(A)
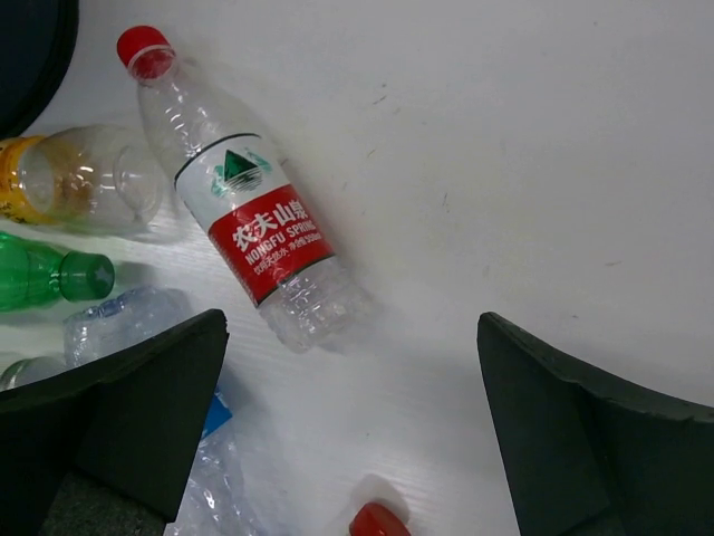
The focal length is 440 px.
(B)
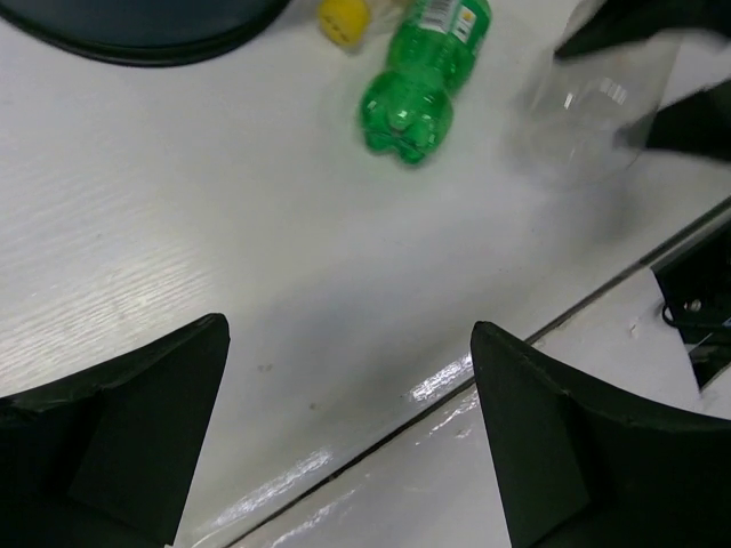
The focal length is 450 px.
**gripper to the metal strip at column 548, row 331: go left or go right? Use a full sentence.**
In this image, the metal strip at column 548, row 331 sits on the gripper's right.

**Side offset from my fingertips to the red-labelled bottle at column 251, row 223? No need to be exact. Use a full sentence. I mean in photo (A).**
The TCP must translate sideways to align with the red-labelled bottle at column 251, row 223, by 6 centimeters to the left.

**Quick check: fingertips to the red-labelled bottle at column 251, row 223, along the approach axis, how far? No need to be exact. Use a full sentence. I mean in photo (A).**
The approach depth from the fingertips to the red-labelled bottle at column 251, row 223 is about 9 centimeters.

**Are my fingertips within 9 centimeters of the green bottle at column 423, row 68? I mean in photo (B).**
nope

